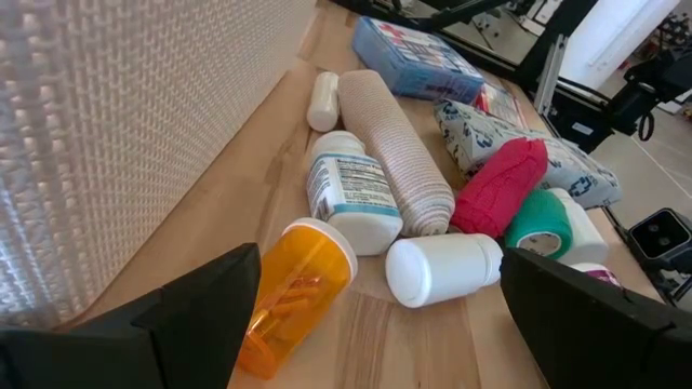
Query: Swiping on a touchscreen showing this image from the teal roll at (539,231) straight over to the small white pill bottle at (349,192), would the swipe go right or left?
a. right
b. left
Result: b
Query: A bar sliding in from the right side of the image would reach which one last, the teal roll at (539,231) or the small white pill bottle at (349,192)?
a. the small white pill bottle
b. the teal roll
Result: a
